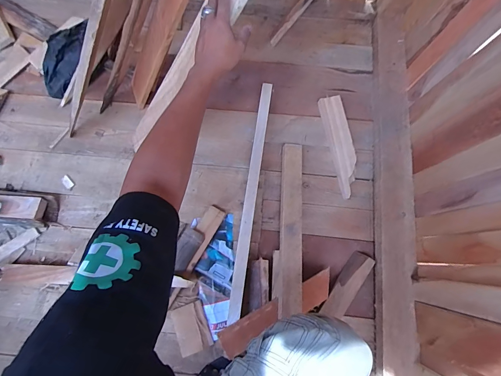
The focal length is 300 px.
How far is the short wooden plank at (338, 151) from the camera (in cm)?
88.4
